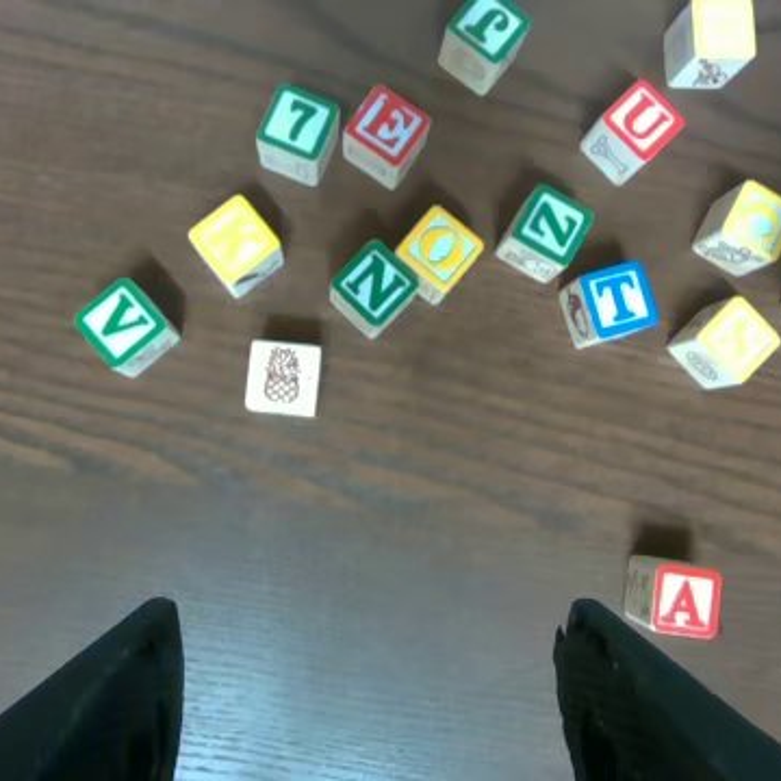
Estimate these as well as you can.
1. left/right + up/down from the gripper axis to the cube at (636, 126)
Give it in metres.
The gripper should go 0.126 m right and 0.039 m up.
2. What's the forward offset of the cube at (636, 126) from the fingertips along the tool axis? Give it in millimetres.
Still 275 mm.
